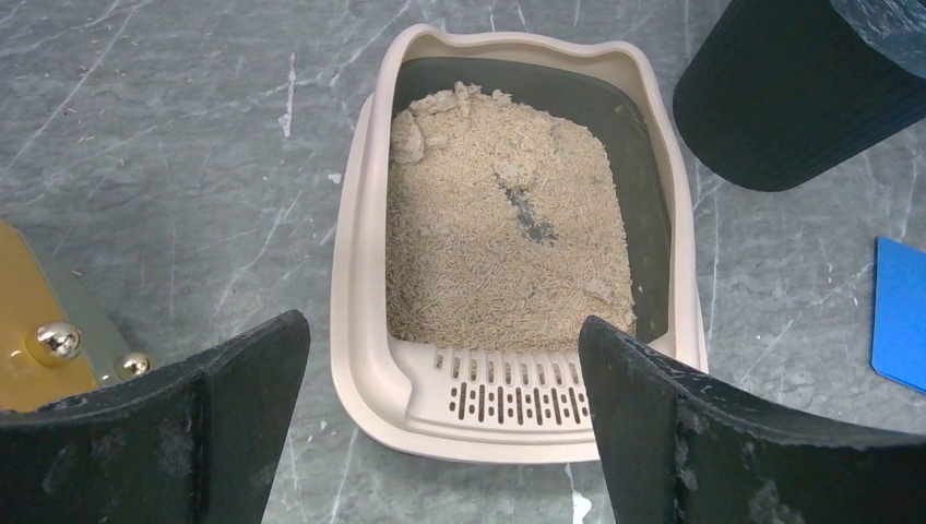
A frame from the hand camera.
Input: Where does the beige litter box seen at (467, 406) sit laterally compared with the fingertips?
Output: right by 0.01 metres
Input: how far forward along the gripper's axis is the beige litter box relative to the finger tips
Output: 0.04 metres
